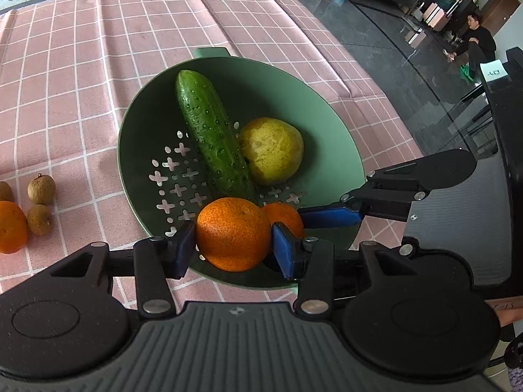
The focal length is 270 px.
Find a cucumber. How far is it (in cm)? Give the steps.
Pixel: (210, 127)
Endpoints: (196, 144), (233, 129)
Size in pixels = sqrt((233 - 196)^2 + (144 - 129)^2) = 40 px
True size: about 3.2 cm
Distance = focal length * true size / size in pixels = 270 * 3.2 / 40 = 21.6 cm
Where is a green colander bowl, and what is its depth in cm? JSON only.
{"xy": [162, 171], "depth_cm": 24.7}
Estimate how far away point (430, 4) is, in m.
2.466
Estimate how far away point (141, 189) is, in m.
0.191
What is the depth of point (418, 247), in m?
0.103
